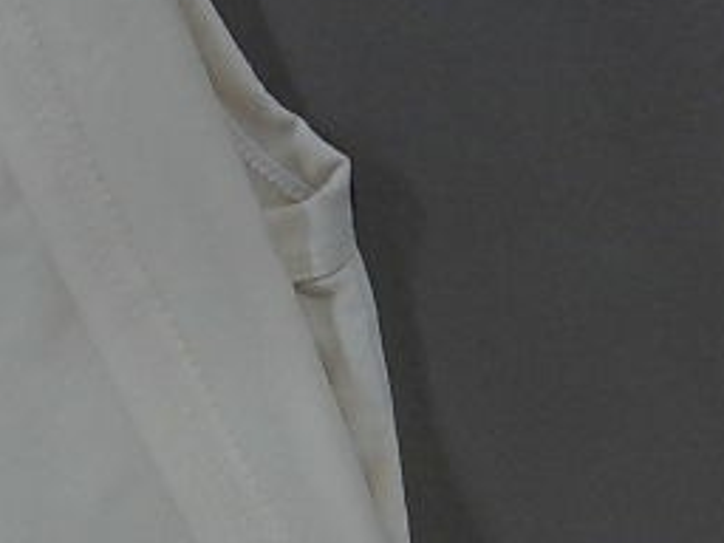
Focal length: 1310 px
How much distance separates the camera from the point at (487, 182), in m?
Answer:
0.296
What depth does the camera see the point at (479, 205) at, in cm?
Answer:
29.7
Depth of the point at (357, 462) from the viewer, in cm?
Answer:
30.2
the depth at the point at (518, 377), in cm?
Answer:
30.0
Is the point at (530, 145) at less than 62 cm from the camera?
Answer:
Yes
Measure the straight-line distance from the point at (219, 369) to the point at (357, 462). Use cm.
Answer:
3.8
